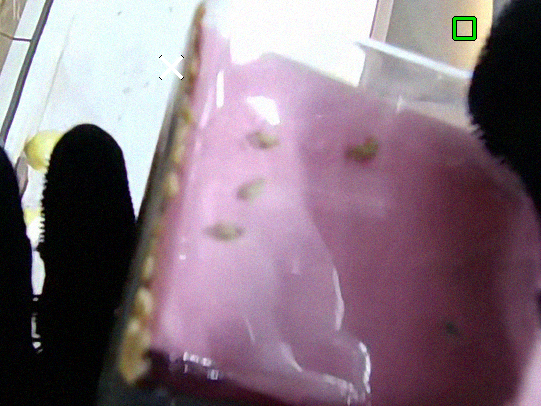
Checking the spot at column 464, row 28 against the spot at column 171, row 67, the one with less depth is the spot at column 171, row 67.
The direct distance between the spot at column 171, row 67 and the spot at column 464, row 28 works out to 32.1 cm.
